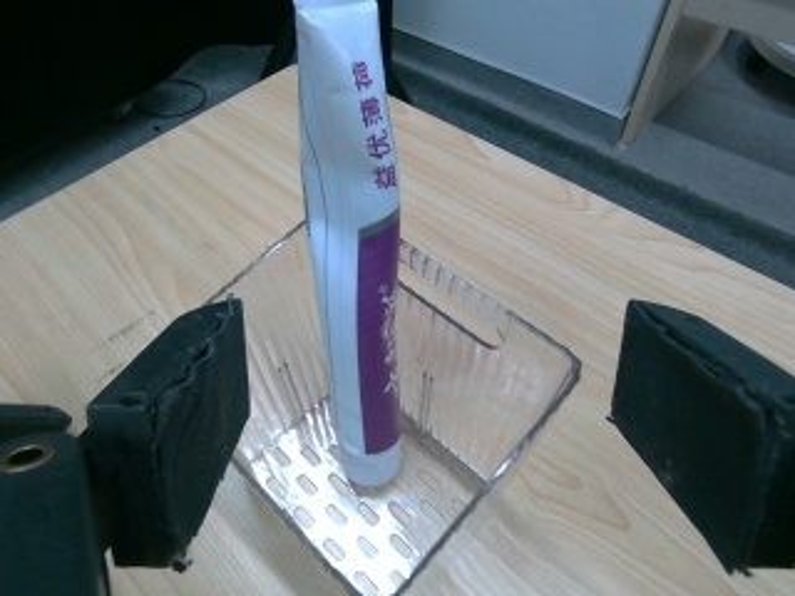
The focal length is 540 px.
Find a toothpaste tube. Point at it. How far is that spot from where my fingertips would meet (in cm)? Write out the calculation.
Where the fingertips would meet: pixel (429, 329), depth ≈ 11.2 cm
Toothpaste tube: pixel (349, 160), depth ≈ 16.6 cm
Ahead = object depth - fingertip depth = 16.6 - 11.2 = 5.4 cm
Right of the fingertips ≈ -2.0 cm
Down from the fingertips ≈ -4.9 cm
Total distance = √(ahead² + right² + down²) = √(5.4² + (-2.0)² + (-4.9)²) = 7.6 cm
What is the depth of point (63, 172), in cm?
144.3
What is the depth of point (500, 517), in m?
0.244
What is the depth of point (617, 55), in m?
1.241
